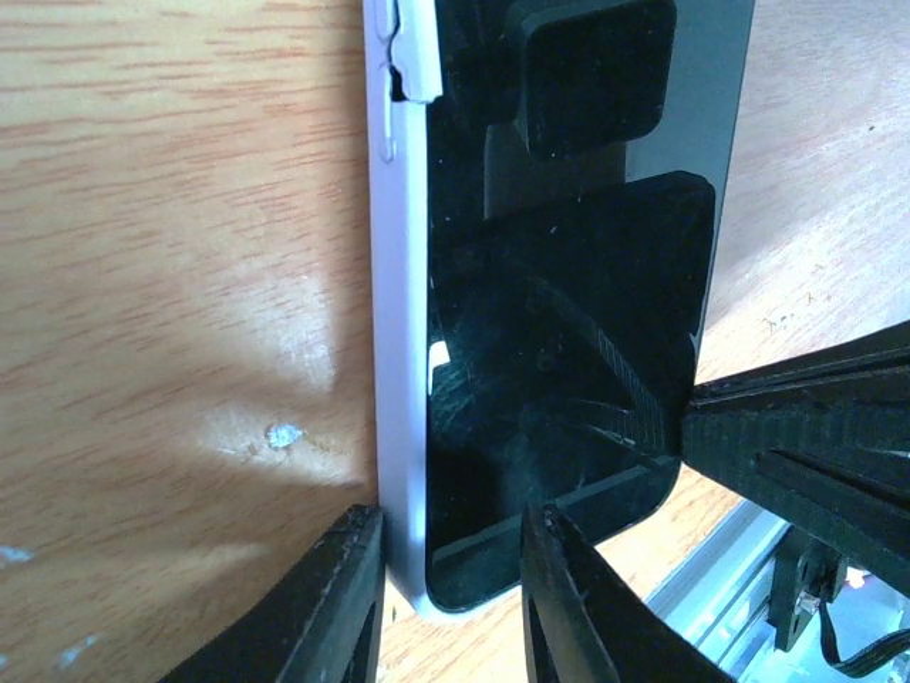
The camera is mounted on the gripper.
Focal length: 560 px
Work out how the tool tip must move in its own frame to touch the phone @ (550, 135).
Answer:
1.4 cm right, 6.3 cm up, 1.9 cm forward.
